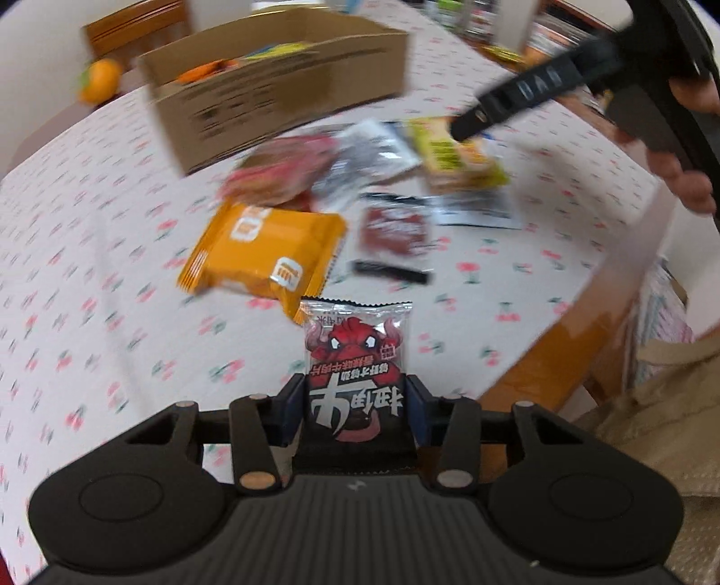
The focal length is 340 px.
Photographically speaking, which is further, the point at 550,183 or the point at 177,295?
the point at 550,183

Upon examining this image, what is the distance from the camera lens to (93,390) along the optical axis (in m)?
0.156

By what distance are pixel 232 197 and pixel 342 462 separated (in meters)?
0.180

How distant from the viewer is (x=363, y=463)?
11.3 cm

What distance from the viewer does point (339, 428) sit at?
12.1cm

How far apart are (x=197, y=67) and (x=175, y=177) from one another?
251 millimetres

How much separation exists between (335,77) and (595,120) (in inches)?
15.74

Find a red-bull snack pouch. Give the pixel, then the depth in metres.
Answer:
(357, 346), 0.142 metres

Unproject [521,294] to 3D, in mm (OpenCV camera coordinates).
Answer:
(106, -5, 198)

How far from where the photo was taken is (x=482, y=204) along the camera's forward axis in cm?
23.1

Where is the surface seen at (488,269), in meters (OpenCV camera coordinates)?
(0.086, -0.021, 0.206)

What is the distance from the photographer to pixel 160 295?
0.190 m

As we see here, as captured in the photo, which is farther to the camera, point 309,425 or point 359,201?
point 359,201

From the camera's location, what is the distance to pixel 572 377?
17.0 cm

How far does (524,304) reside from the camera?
0.194m

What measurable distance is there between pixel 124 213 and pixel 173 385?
166 mm

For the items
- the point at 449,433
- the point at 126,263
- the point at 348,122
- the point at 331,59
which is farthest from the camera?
the point at 348,122

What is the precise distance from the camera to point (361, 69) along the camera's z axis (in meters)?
0.260
